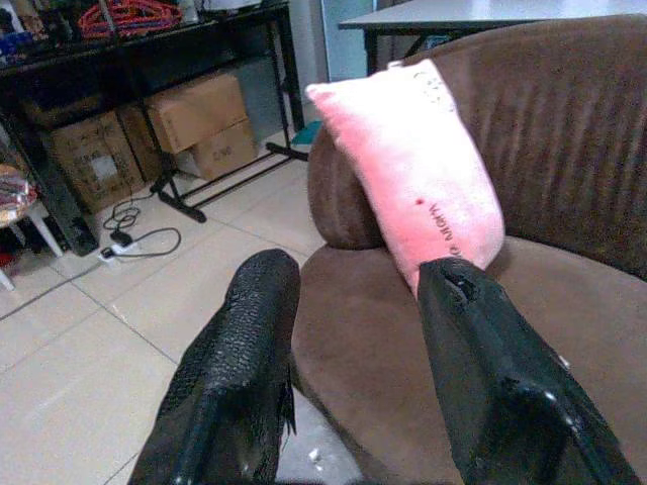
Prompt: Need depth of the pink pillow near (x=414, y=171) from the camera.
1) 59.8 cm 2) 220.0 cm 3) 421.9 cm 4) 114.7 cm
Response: 1

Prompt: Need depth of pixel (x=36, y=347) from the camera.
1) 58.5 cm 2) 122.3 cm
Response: 2

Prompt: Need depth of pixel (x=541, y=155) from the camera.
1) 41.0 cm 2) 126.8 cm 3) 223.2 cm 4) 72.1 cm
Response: 4

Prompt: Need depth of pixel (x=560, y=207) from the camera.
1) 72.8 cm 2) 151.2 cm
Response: 1

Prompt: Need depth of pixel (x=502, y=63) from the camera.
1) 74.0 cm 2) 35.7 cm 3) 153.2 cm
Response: 1

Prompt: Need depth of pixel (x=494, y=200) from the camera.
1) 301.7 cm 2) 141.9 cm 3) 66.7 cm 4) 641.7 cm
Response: 3

